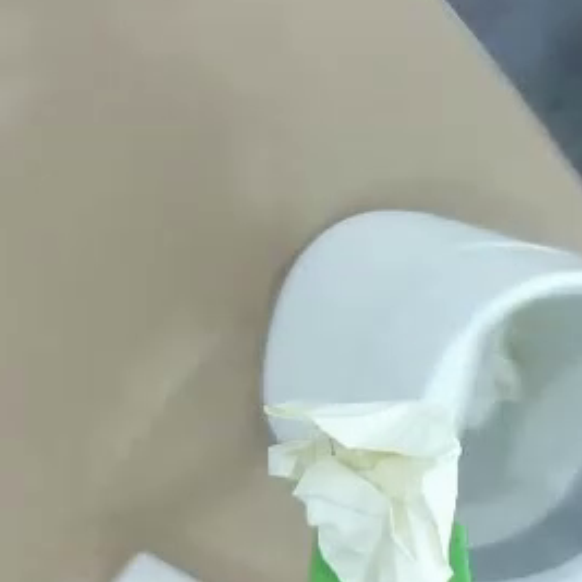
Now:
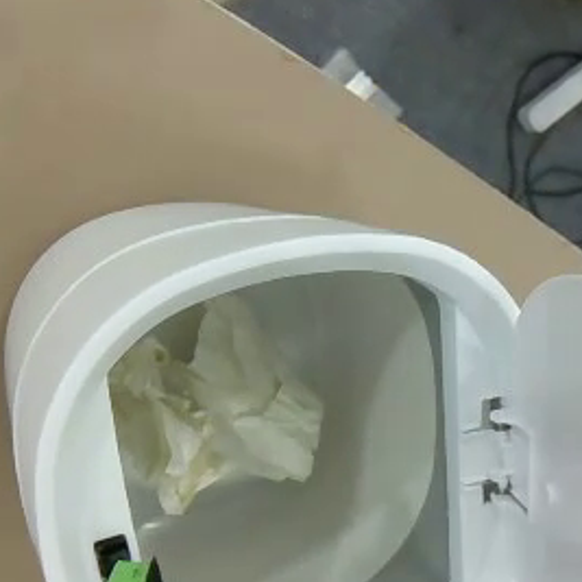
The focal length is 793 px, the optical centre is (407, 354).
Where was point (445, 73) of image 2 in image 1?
hidden
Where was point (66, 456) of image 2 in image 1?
[446, 369]
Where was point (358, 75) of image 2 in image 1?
hidden
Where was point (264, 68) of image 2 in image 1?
[517, 130]
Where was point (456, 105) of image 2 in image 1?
hidden
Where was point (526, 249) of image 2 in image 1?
out of view
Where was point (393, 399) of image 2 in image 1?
[561, 402]
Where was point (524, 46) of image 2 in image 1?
out of view
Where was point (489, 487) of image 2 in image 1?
out of view
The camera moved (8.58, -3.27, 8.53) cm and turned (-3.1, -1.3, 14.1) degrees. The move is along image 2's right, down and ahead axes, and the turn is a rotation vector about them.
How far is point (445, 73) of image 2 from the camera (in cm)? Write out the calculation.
Same point in image 1: hidden, so can't triangulate
Depth by eye: about 130.2 cm
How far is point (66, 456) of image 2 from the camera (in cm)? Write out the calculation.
Same point in image 1: (446, 369)
Lens distortion: too large to triangulate
Depth by eye: about 15.1 cm
